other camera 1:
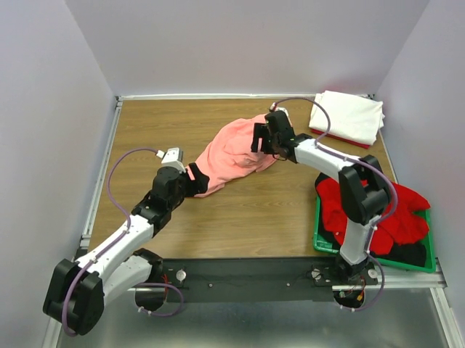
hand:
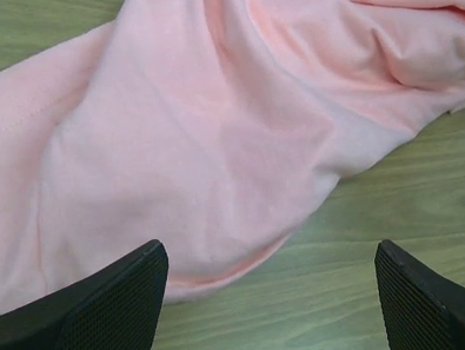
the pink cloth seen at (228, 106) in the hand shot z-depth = 26 centimeters
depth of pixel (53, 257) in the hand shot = 23 centimeters
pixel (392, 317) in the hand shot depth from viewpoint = 12 centimeters
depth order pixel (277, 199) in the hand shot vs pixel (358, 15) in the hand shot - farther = Pixel (358, 15) in the hand shot
